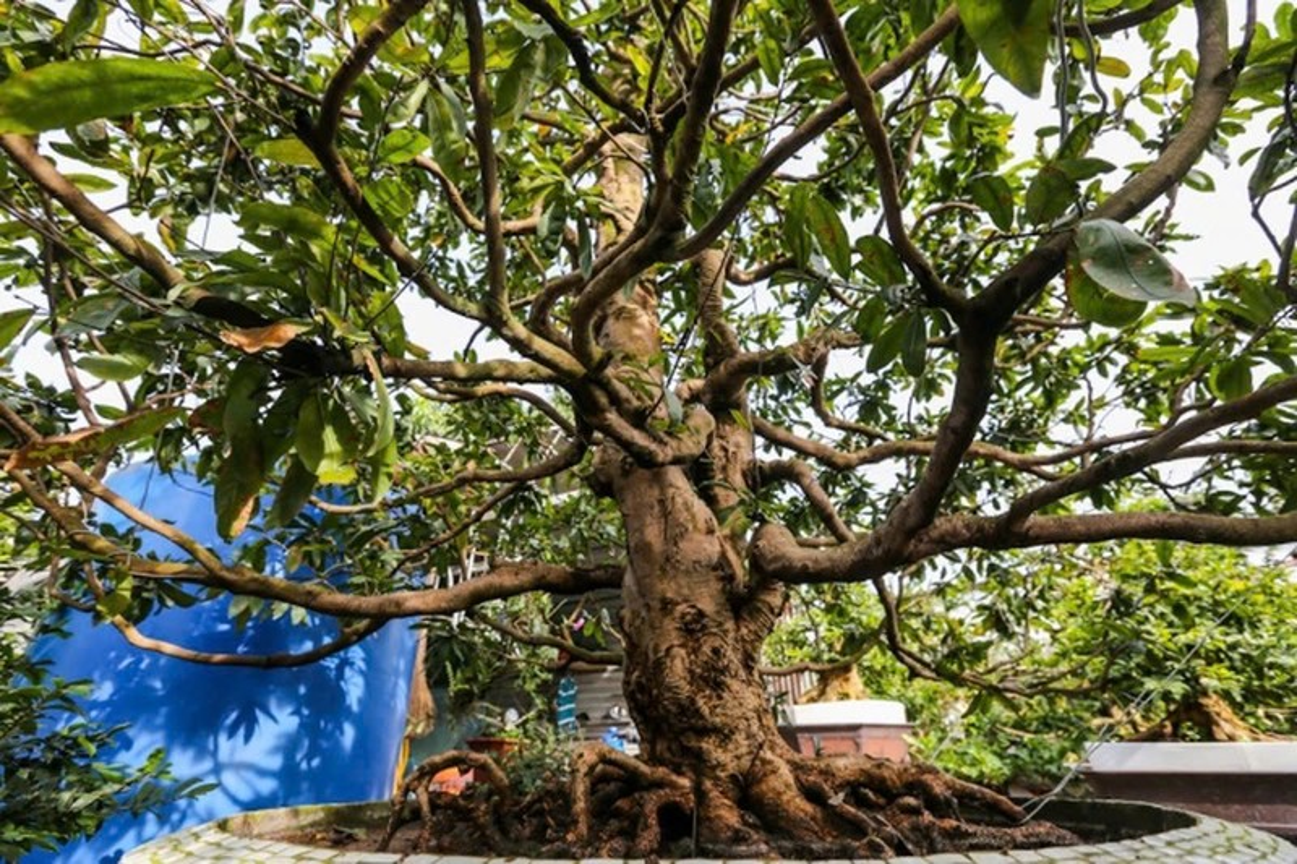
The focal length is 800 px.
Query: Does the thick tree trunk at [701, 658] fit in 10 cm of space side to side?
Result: No.
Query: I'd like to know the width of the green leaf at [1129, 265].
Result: Approximately 5.2 cm.
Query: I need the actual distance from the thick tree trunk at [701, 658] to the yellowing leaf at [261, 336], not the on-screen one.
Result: Approximately 101.7 cm.
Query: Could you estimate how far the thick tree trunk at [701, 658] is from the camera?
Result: Approximately 151.7 cm.
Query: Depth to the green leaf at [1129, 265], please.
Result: Approximately 68.4 cm.
